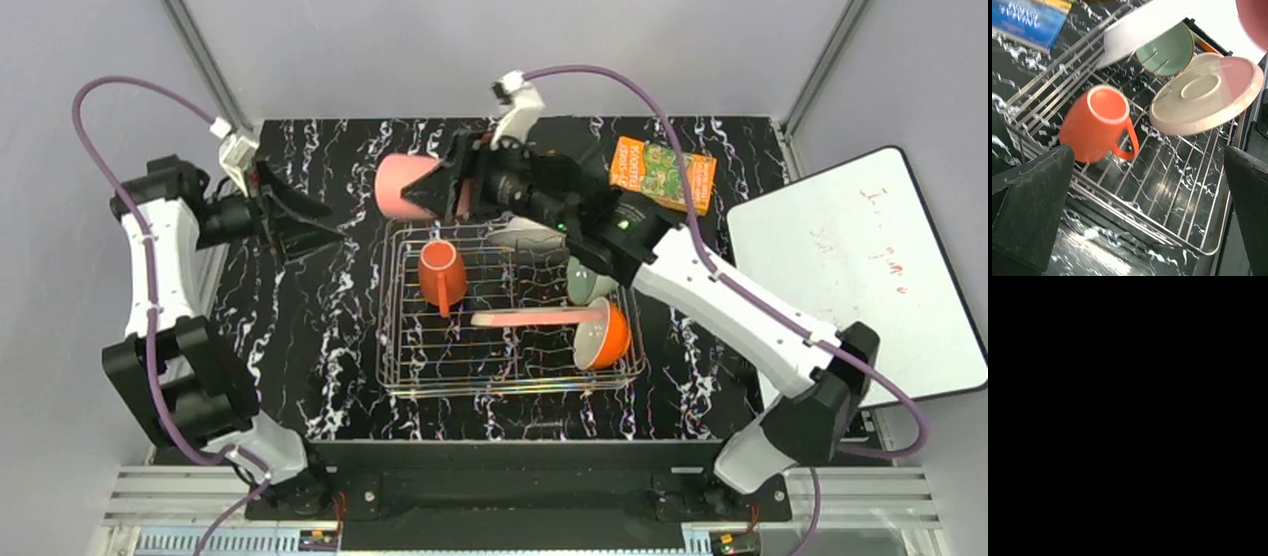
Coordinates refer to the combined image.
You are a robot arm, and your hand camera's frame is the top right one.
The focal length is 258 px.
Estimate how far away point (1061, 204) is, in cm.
12.8
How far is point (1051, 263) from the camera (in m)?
0.32
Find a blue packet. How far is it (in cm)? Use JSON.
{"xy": [1014, 12], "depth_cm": 48.2}
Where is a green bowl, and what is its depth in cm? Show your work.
Position in the image: (1165, 49)
Edge pixels: (1145, 68), (1193, 39)
Size in the image = √((1193 - 1145)² + (68 - 39)²) = 56 px
Actual size ≈ 11.6 cm
Depth = focal length × actual size / size in the image = 258 × 11.6 / 56 = 53.4 cm
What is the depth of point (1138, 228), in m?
0.40
